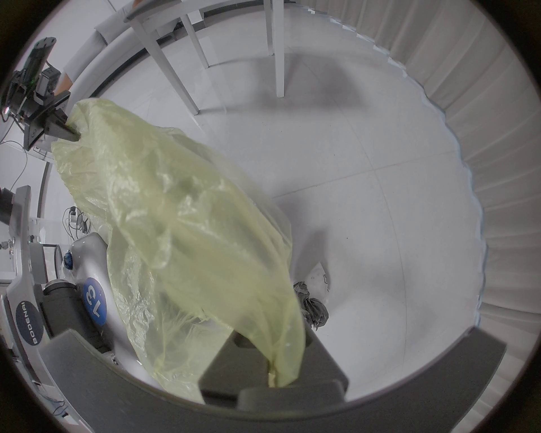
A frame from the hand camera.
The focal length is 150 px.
**Question:** Tell me the distance between the camera and the spot at (277,157). I need it in centimetres.
**Answer:** Estimated at 41.5cm.

**Question:** Please report the distance between the lens and the spot at (362,320). I need it in centimetres.
**Answer:** About 34.5cm from the camera.

**Question:** Along the viewing direction, how far away is the spot at (333,160)? I need it in centimetres.
**Answer:** Depth: 40.3cm.

**Question:** How much distance lies between the spot at (367,313) and the spot at (387,194), point to point? I need it in centimetres.
**Answer:** It's about 37.3cm.

